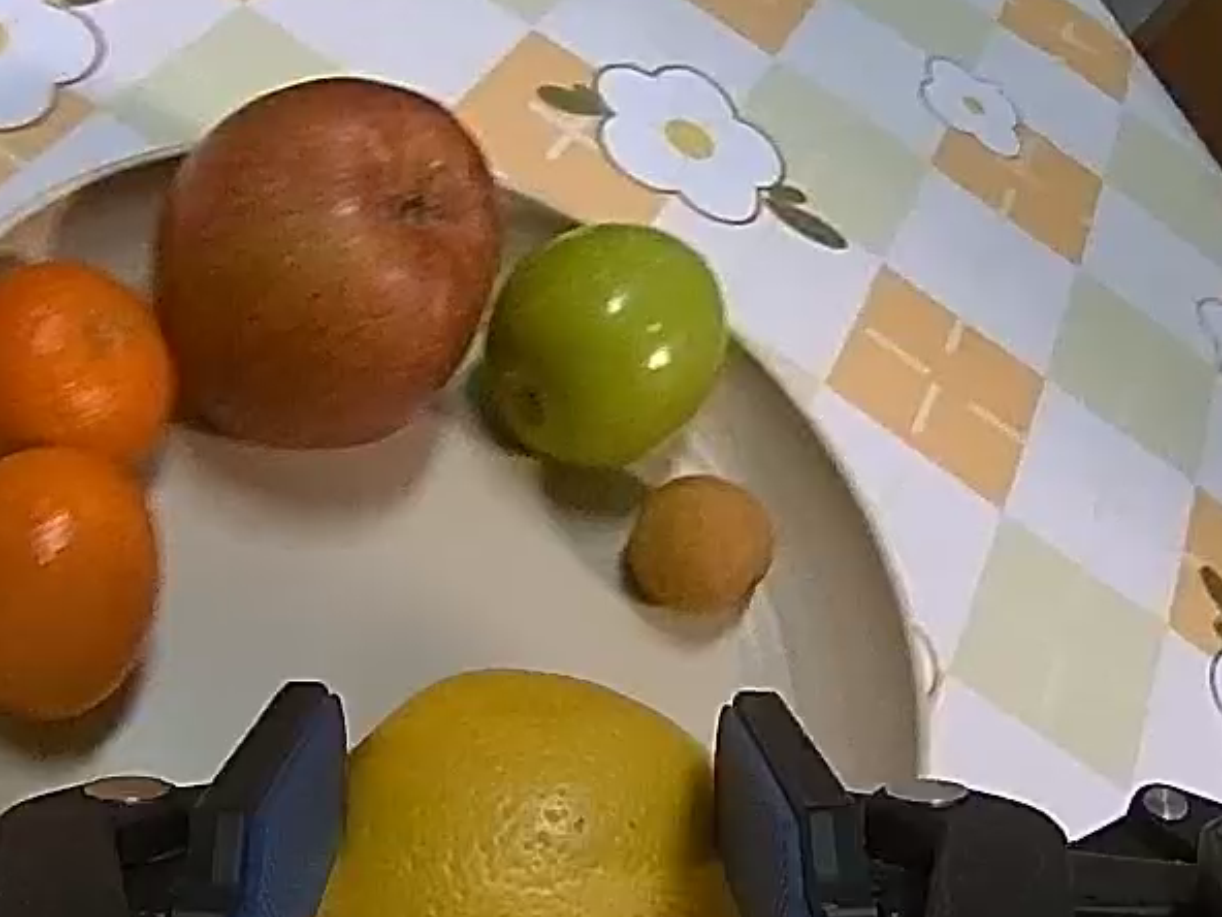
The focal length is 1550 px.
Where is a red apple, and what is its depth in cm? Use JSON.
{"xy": [333, 259], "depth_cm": 24.8}
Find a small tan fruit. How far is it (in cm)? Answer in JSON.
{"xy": [698, 542], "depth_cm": 28.8}
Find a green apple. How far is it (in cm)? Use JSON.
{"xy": [605, 345], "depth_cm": 28.2}
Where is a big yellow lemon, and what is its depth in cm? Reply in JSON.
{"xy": [539, 909], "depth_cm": 14.5}
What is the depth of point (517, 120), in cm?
37.3
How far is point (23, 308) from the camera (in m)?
0.239
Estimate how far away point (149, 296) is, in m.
0.280
